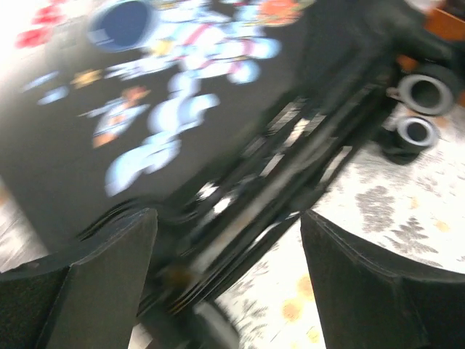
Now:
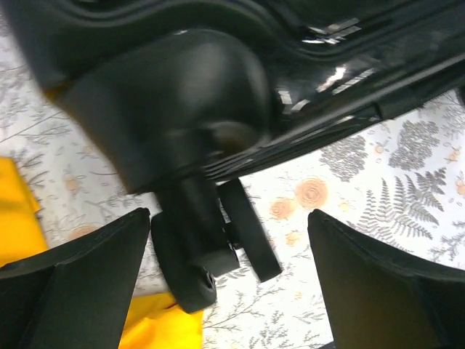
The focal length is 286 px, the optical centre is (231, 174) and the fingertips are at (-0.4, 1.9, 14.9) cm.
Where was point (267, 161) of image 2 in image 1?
[229, 277]
